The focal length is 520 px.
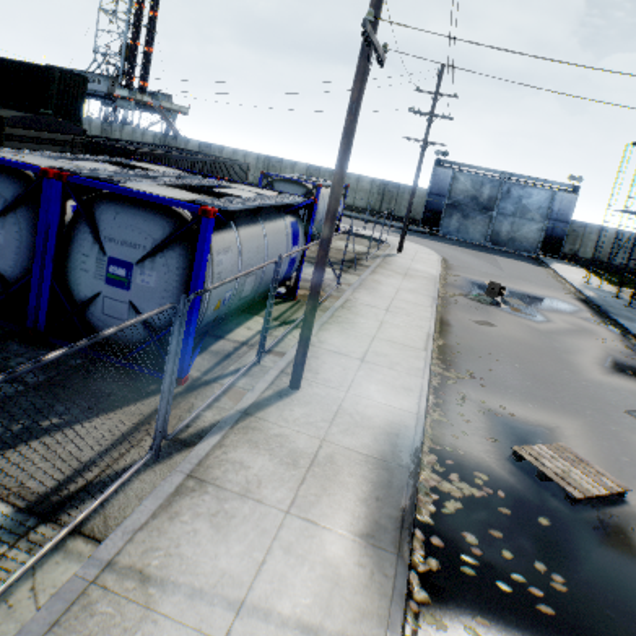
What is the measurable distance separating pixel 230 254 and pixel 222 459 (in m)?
3.86

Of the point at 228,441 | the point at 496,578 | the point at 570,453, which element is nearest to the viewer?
the point at 496,578

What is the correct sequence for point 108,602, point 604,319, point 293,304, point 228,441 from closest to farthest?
point 108,602 < point 228,441 < point 293,304 < point 604,319

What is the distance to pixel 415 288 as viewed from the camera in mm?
20312

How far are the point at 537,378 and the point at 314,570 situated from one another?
993 cm

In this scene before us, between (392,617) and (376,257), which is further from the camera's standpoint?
(376,257)

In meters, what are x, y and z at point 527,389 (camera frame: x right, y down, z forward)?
(5.00, 1.61, 12.95)

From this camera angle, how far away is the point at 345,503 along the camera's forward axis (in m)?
7.00

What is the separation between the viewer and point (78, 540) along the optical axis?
548cm

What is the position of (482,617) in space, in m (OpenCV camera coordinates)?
(1.72, 3.09, 6.04)

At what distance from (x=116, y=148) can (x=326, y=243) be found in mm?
14344

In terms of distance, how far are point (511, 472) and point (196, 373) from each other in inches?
220

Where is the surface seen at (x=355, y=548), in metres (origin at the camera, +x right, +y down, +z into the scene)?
(0.41, 2.53, 6.27)

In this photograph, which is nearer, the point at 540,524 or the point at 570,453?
the point at 540,524

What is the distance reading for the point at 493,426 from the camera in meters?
10.6

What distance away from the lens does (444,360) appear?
1368cm

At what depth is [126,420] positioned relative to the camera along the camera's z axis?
761 centimetres

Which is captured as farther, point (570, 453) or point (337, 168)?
point (570, 453)

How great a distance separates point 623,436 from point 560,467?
3.27 metres

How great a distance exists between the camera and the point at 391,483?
7.62 meters

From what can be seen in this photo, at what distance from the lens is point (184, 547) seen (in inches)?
225

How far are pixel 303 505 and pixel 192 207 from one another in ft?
15.1

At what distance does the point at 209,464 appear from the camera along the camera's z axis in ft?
23.3
